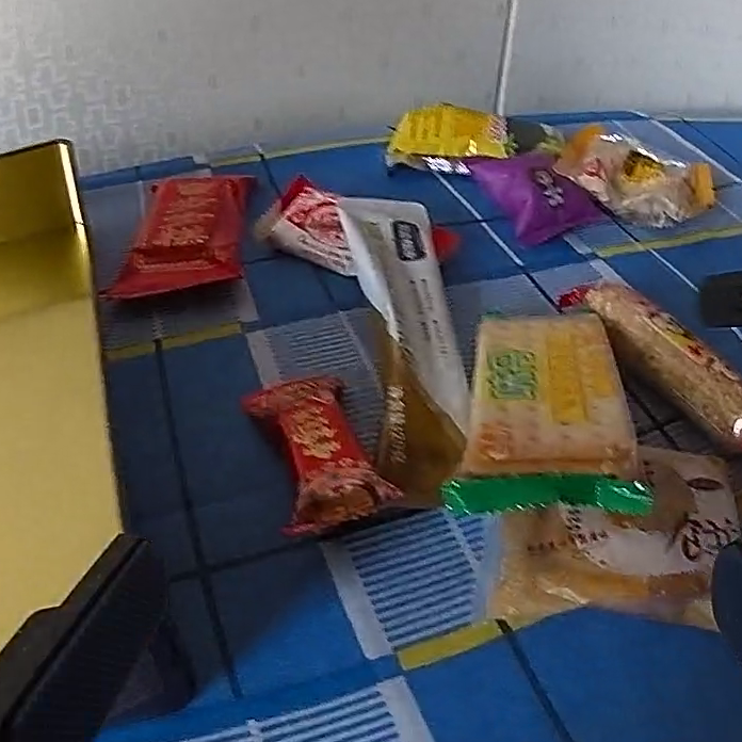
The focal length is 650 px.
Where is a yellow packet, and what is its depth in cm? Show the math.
Location: (449, 133)
Edge pixels: (388, 136), (510, 136)
Apparent size = 510 - 388 = 122 px
Physical size ≈ 7.4 cm
Depth = focal length × physical size / apparent size = 650 × 7.4 / 122 = 39.4 cm
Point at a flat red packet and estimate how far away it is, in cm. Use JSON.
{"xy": [182, 238], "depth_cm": 29.2}
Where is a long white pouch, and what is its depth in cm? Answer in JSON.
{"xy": [406, 307], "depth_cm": 26.3}
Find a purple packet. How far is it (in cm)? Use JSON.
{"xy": [534, 195], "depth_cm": 32.7}
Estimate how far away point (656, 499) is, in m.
0.191
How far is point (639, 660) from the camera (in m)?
0.172
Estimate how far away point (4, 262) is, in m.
0.288
